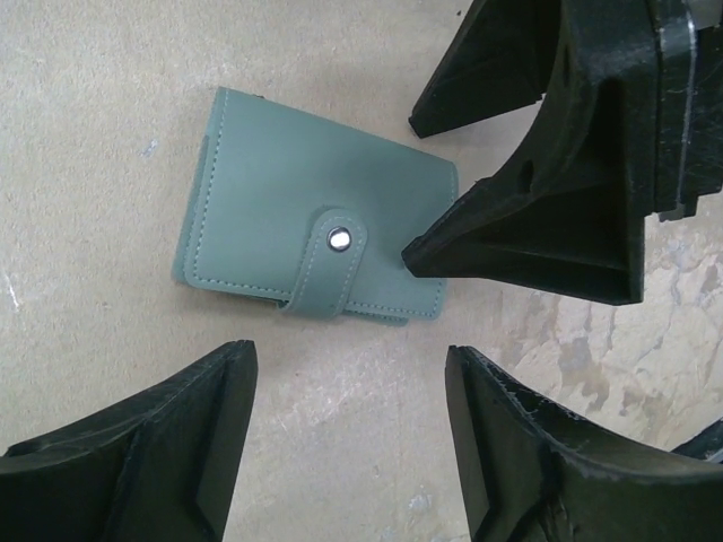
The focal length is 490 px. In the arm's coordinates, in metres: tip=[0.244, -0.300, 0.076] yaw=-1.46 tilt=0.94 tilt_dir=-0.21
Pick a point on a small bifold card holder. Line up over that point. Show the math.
Small bifold card holder: at (316, 197)
Where the gripper would land: (295, 335)
Offset right in the picture ≈ 0.001 m
Offset up in the picture ≈ 0.054 m
Picture right, in the arm's axes = (cos(yaw), sin(yaw)) = (cos(-1.46), sin(-1.46)) = (0.111, -0.994)
Picture up, in the arm's axes = (-sin(yaw), cos(yaw)) = (0.994, 0.111)
Move = offset right × picture right + offset up × picture up = 0.001 × (0.111, -0.994) + 0.054 × (0.994, 0.111) = (0.054, 0.005) m
Target = tip + move = (0.244, -0.300) + (0.054, 0.005) = (0.298, -0.295) m
Length of the move = √(0.054² + 0.005²) = 0.054 m
Lined up already (within 0.02 m)? 0.054 ≥ 0.02, so no
